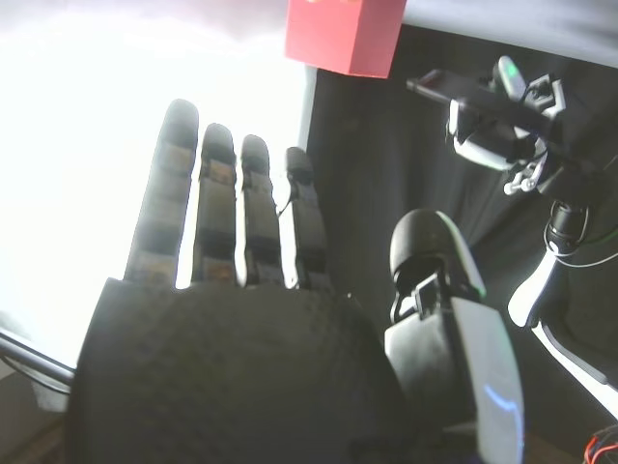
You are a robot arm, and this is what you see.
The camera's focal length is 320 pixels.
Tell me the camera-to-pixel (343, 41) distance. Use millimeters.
361 millimeters.
